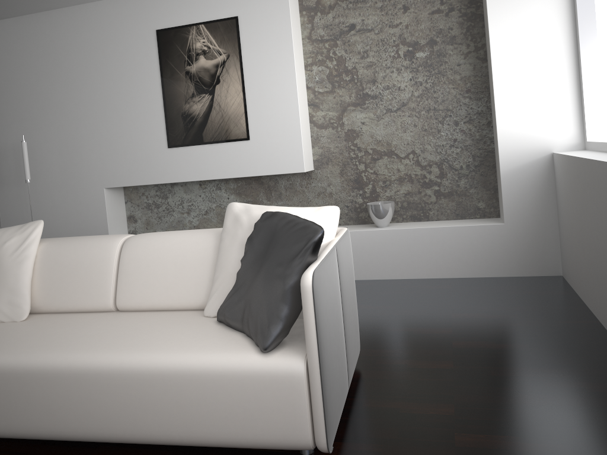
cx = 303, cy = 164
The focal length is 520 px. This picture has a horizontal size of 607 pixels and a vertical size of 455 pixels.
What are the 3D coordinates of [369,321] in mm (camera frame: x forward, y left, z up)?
(3095, -388, -932)

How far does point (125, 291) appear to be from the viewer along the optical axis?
2475mm

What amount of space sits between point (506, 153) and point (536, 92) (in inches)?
18.5

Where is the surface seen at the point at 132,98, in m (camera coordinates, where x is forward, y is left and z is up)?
(4.50, 1.48, 0.57)

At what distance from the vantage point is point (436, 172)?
13.6 feet

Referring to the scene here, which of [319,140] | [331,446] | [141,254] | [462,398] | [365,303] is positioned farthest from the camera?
[319,140]

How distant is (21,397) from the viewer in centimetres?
194

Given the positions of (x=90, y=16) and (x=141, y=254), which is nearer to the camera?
(x=141, y=254)

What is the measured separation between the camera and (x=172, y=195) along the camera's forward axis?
4.77 meters

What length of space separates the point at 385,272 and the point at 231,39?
2.22 meters

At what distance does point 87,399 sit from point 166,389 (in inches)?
12.6

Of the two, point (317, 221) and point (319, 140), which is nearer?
point (317, 221)

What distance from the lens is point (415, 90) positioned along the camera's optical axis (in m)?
4.14

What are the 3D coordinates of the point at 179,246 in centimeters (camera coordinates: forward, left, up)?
(248, 59, -39)

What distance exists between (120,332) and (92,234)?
2791 mm

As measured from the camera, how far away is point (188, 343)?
75.7 inches

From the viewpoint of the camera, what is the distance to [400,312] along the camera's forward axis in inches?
126

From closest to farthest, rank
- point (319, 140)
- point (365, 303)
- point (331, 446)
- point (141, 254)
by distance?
point (331, 446)
point (141, 254)
point (365, 303)
point (319, 140)

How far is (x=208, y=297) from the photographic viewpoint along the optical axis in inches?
93.2

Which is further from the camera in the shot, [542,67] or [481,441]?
[542,67]

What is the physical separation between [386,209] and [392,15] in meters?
1.54

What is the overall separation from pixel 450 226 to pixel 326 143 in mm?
1203

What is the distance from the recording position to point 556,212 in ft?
12.0
